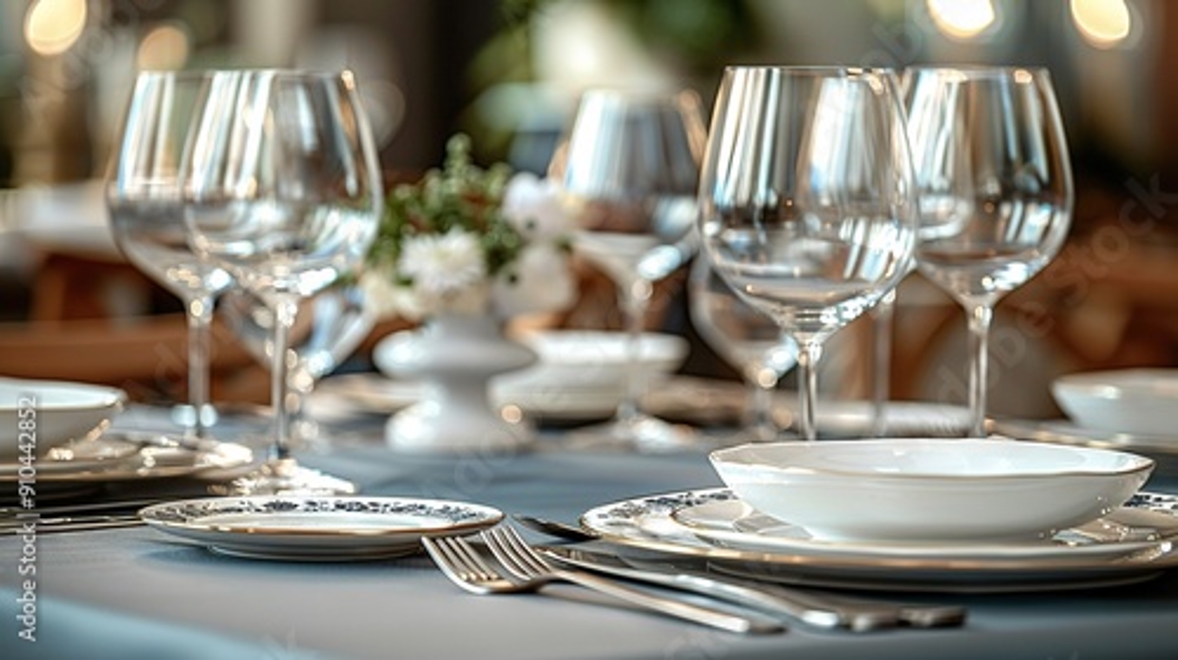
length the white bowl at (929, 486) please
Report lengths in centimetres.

18 centimeters end to end.

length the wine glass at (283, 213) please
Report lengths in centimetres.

I'd say 22 centimeters.

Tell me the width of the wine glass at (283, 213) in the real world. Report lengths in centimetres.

Something like 10 centimeters.

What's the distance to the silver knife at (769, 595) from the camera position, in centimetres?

Its depth is about 144 centimeters.

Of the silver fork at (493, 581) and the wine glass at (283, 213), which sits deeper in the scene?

I'd go with the wine glass.

